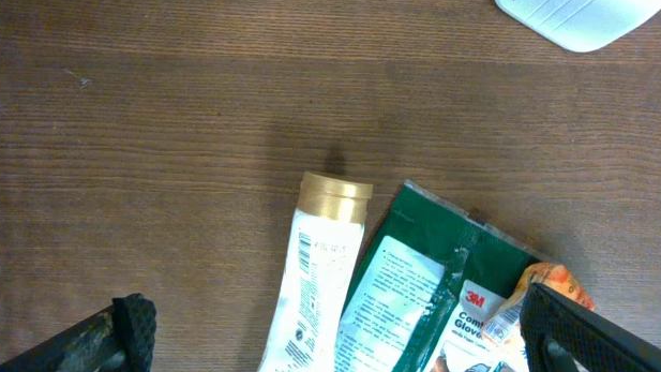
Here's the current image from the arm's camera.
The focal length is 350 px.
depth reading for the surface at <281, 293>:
236 mm.
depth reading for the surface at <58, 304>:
264 mm.
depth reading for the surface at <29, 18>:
260 mm.
